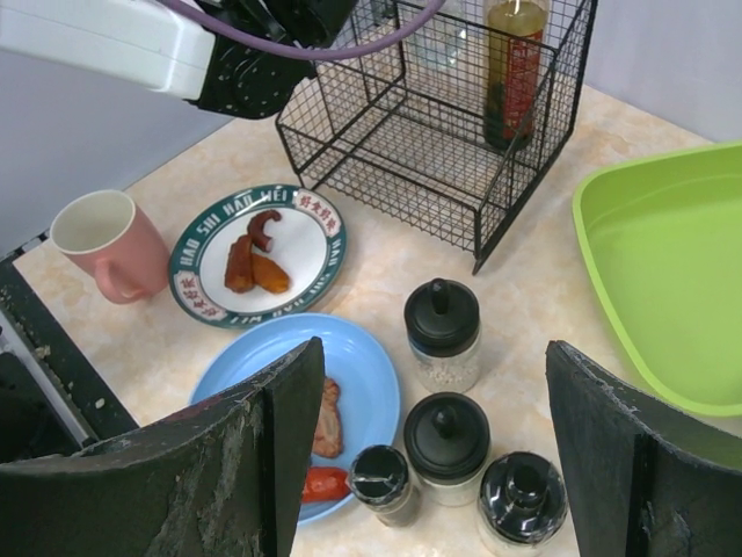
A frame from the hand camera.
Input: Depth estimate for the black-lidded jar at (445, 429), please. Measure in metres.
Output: 0.338 metres
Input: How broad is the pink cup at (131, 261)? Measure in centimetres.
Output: 7.8 centimetres
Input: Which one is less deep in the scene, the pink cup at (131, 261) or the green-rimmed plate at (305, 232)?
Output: the pink cup
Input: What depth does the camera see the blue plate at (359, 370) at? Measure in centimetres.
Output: 49.0 centimetres
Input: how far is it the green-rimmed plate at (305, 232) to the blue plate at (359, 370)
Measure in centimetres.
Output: 19.6 centimetres
